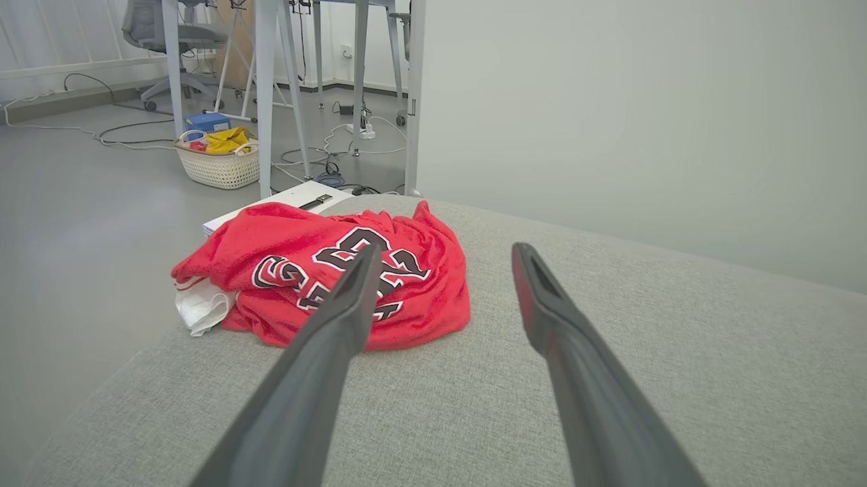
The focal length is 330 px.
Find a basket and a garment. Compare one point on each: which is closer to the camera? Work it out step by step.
Basket: at (227, 171), depth ≈ 120.6 cm
Garment: at (275, 256), depth ≈ 27.0 cm
Compare the depths: 27.0 < 120.6
Closer to the camera: garment
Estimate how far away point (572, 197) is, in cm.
68.5
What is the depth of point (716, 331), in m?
0.31
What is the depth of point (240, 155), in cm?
121.2
